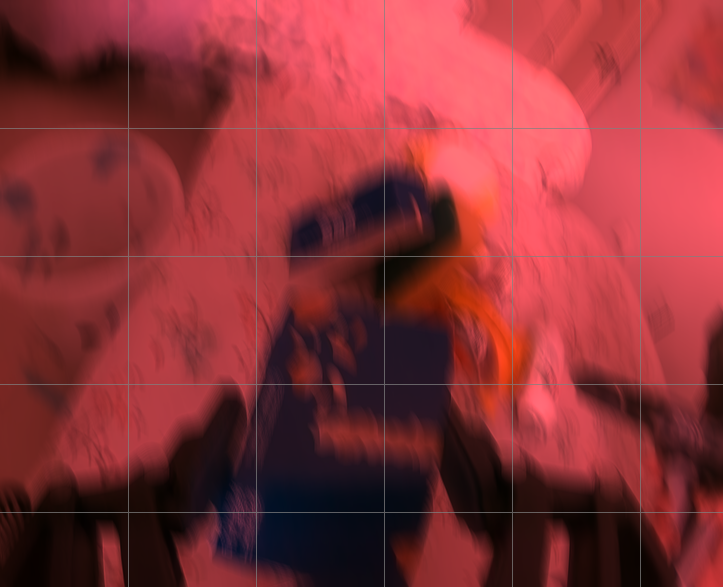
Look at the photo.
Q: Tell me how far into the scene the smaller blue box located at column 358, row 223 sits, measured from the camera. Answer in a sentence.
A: The smaller blue box located at column 358, row 223 lies at roughly 223 millimeters from the camera.
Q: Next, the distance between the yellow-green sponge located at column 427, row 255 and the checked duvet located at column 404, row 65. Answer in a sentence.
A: The segment joining the yellow-green sponge located at column 427, row 255 and the checked duvet located at column 404, row 65 has a length of 390 millimeters.
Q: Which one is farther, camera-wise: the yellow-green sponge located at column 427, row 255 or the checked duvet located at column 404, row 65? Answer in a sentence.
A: Of the yellow-green sponge located at column 427, row 255 and the checked duvet located at column 404, row 65, the one farther from the camera is the checked duvet.
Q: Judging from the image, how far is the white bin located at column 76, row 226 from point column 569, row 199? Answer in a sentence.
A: From the white bin located at column 76, row 226 to point column 569, row 199 it is 1936 millimeters.
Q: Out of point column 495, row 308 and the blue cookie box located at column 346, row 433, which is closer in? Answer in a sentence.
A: Of point column 495, row 308 and the blue cookie box located at column 346, row 433, the one in front from the camera's view is the blue cookie box located at column 346, row 433.
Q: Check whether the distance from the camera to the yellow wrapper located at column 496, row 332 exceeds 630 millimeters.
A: No
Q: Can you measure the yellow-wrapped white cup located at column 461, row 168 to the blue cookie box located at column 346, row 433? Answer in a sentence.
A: Going straight from the yellow-wrapped white cup located at column 461, row 168 to the blue cookie box located at column 346, row 433 covers 348 millimeters.
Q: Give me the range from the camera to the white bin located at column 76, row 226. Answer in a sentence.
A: The white bin located at column 76, row 226 appears at a camera distance of 296 millimeters.
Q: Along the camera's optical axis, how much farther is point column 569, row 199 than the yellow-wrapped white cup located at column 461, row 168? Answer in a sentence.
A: The additional distance from the camera to point column 569, row 199, beyond the yellow-wrapped white cup located at column 461, row 168, is 1206 millimeters.
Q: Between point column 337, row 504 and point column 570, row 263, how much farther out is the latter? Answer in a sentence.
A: The range offset of point column 570, row 263 beyond point column 337, row 504 is 417 millimeters.
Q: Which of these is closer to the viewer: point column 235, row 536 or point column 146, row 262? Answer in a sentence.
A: Between point column 235, row 536 and point column 146, row 262, the lens is nearest to point column 235, row 536.
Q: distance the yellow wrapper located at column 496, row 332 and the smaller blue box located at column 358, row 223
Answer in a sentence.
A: The distance separating the yellow wrapper located at column 496, row 332 and the smaller blue box located at column 358, row 223 is roughly 139 millimeters.
